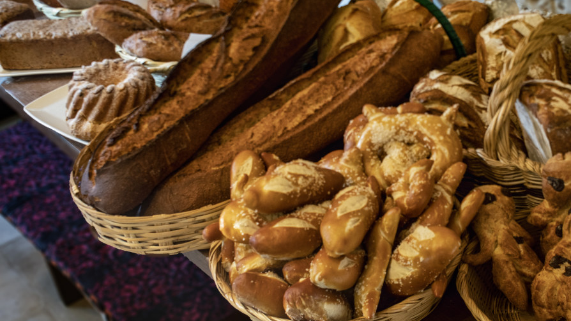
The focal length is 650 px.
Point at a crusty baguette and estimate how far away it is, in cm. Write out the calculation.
Position in the image: (303, 112)
Opposite edges: (149, 204), (439, 35)
Size in the image = √((439 - 149)² + (204 - 35)²) = 336 px
Physical size ≈ 54.9 cm
Distance = focal length · physical size / size in the image = 650 · 54.9 / 336 = 106.2 cm
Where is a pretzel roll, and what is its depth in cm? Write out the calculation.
Position in the image: (376, 263)
Opposite edges: (363, 314), (393, 207)
Size in the image = √((393 - 363)² + (314 - 207)²) = 111 px
Physical size ≈ 12.6 cm
Distance = focal length · physical size / size in the image = 650 · 12.6 / 111 = 73.8 cm
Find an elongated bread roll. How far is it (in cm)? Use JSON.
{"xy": [207, 91], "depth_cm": 105.6}
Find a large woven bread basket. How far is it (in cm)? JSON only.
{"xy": [529, 169], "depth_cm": 84.1}
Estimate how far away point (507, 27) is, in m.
1.10
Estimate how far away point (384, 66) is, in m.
1.10
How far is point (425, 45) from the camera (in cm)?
116.1
